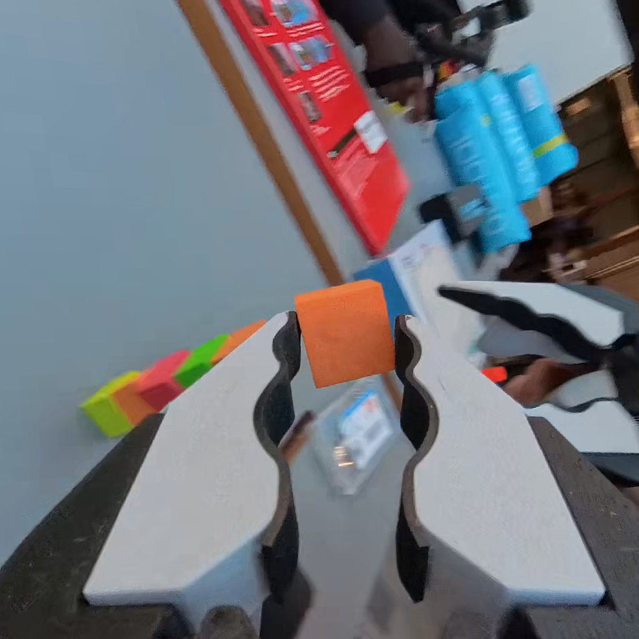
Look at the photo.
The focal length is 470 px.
How far away from the viewer does the surface at (238, 257) sit? Reply in plain English.
Looks like 45.7 centimeters.
Range to the surface at (231, 268)? Reply in plain English.
The depth is 44.1 centimeters.
What's the length of the vector from the surface at (574, 499) to the surface at (359, 204)? Reply in plain English.
I get 60.7 centimeters.
How far would I have to move to get from the surface at (163, 207) to the surface at (238, 257) in a straight line? Reply in plain English.
approx 8.1 centimeters
Give me the depth of the surface at (163, 207). Reply in plain English.
Looks like 40.2 centimeters.
How long would a straight line from the surface at (231, 268) to the surface at (144, 582) be? Reply in plain English.
That's roughly 39.0 centimeters.
